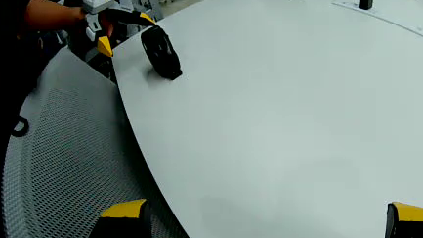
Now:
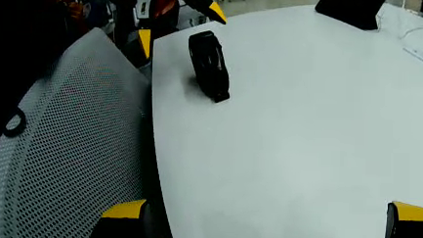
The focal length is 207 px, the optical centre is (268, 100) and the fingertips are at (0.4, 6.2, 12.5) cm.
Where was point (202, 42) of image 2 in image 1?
[152, 35]
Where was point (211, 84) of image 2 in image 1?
[165, 67]
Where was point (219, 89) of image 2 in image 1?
[172, 69]
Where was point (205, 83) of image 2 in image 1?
[160, 67]
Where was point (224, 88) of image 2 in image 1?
[176, 68]
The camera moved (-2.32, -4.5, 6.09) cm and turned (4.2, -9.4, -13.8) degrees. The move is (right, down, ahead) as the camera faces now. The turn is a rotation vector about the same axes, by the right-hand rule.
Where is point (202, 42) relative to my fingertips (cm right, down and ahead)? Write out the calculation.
Same point in image 1: (152, 35)
Lens distortion: too large to triangulate
Estimated depth ~ 29.1 cm
Right of the camera ~ -9.9 cm
Down from the camera ~ -8.7 cm
Offset = (right, down, depth) - fingertips = (-9.9, -8.7, 29.1) - (0.4, 6.2, 12.5) = (-10.3, -14.9, 16.6) cm
Between the fingers? no
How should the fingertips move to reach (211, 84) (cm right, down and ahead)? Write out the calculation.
Same point in image 1: (165, 67)
Lens distortion: too large to triangulate
Estimated depth ~ 29.6 cm
Right of the camera ~ -8.4 cm
Down from the camera ~ -2.4 cm
Offset = (right, down, depth) - fingertips = (-8.4, -2.4, 29.6) - (0.4, 6.2, 12.5) = (-8.8, -8.6, 17.1) cm
Between the fingers? no
